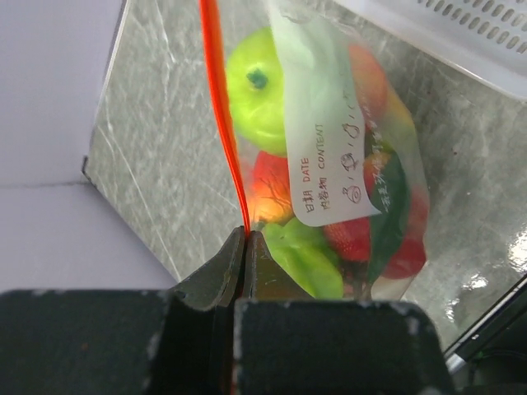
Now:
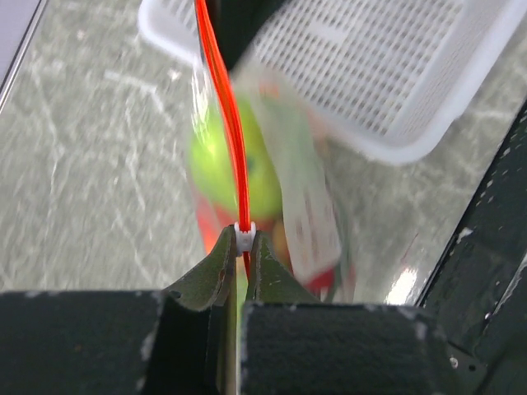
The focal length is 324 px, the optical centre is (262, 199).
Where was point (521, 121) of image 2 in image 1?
out of view
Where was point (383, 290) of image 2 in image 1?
[506, 229]
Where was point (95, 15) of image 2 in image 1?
out of view
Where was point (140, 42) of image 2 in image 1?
out of view
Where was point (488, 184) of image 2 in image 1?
out of view
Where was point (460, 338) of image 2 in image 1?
out of view
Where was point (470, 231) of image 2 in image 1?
out of view
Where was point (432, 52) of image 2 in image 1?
out of view
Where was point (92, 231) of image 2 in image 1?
[198, 139]
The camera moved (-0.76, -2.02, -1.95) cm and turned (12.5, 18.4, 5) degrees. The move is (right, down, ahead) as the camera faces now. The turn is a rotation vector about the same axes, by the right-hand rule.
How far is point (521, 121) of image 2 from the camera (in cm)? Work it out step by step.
Match in image 1: out of view, so can't triangulate
Depth by eye ≈ 34.3 cm
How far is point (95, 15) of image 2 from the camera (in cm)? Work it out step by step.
Match in image 1: out of view, so can't triangulate
Depth by eye ≈ 51.3 cm
